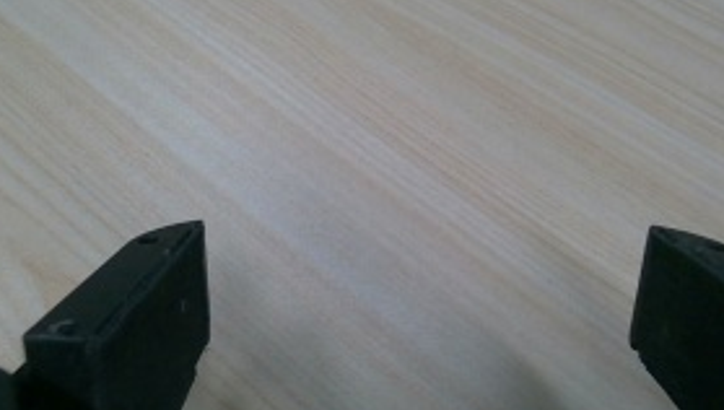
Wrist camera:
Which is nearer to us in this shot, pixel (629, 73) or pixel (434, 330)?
pixel (434, 330)

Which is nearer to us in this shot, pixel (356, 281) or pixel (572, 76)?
pixel (356, 281)

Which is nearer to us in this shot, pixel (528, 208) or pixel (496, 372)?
pixel (496, 372)

